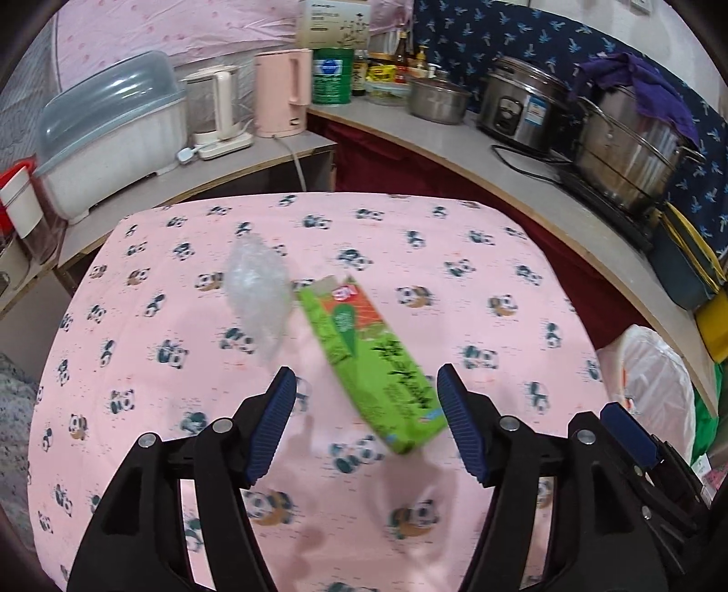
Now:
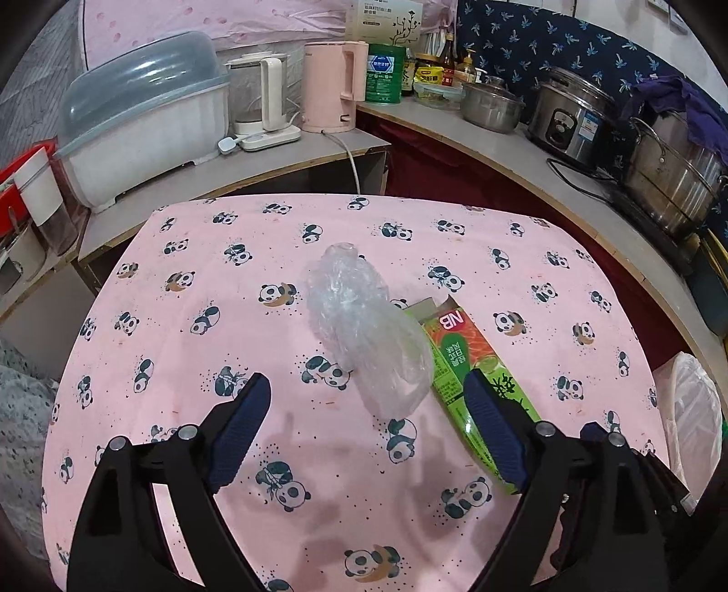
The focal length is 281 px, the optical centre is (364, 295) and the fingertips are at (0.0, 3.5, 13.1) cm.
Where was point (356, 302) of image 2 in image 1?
[256, 279]
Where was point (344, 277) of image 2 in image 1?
[246, 259]
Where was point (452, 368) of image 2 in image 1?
[339, 333]
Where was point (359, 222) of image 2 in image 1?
[285, 217]
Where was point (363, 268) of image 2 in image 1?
[267, 252]
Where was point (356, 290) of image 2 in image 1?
[257, 270]
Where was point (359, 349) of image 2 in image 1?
[254, 318]
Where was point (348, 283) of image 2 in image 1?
[250, 265]
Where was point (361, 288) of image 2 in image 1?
[261, 268]
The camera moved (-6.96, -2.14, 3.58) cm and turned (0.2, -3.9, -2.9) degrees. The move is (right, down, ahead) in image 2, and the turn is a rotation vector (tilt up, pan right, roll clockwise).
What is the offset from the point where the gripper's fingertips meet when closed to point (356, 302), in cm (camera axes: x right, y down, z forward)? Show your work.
Same point in image 1: (256, 279)
Lens distortion: too large to triangulate
Depth ≈ 18.6 cm
Right of the camera = (x - centre x) · depth / focal length = (356 - 364) · 18.6 / 281 = -0.5 cm
Down from the camera = (y - centre y) · depth / focal length = (302 - 295) · 18.6 / 281 = 0.5 cm
Offset = (right, down, depth) - fingertips = (-0.5, 0.5, 18.6) - (0.0, 3.5, 13.1) = (-0.5, -3.0, 5.5) cm
Would the fingertips close on that exact spot? no
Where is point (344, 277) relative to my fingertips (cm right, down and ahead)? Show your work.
Same point in image 1: (246, 259)
Lens distortion: too large to triangulate
Depth ≈ 19.4 cm
Right of the camera = (x - centre x) · depth / focal length = (344 - 364) · 19.4 / 281 = -1.4 cm
Down from the camera = (y - centre y) · depth / focal length = (277 - 295) · 19.4 / 281 = -1.2 cm
Offset = (right, down, depth) - fingertips = (-1.4, -1.2, 19.4) - (0.0, 3.5, 13.1) = (-1.4, -4.7, 6.3) cm
Would the fingertips close on that exact spot? no
